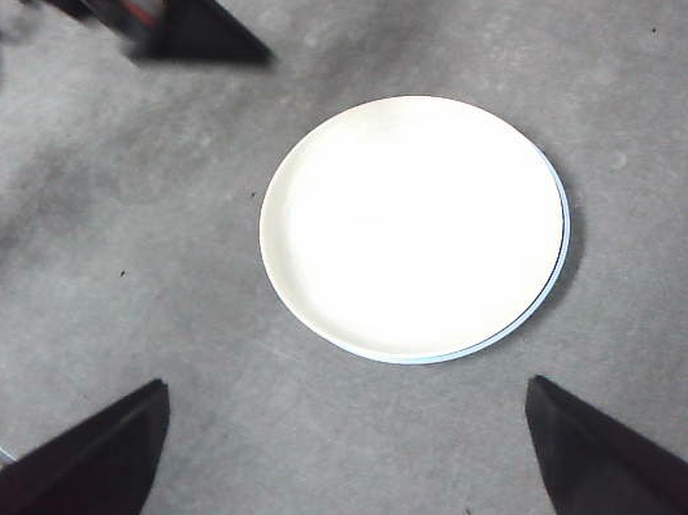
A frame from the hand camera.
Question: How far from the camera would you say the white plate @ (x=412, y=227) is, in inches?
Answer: About 16.6 in

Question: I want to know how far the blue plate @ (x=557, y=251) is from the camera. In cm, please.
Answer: About 37.1 cm

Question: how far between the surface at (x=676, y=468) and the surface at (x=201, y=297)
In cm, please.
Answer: About 39.1 cm

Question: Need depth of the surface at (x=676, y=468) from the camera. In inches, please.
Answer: About 3.3 in

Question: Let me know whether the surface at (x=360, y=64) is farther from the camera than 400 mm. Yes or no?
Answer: Yes

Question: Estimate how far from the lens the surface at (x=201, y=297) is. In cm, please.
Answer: About 44.3 cm

